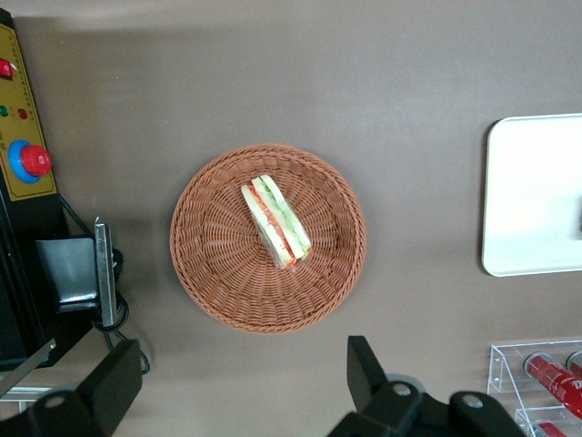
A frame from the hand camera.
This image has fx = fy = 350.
1. would 20 cm of forward travel leave the gripper short of the round reddish-brown wicker basket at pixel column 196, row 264
Write 1 for yes and 0 for no.
1
2. Tell me whether the round reddish-brown wicker basket is left or right of the end effector.
left
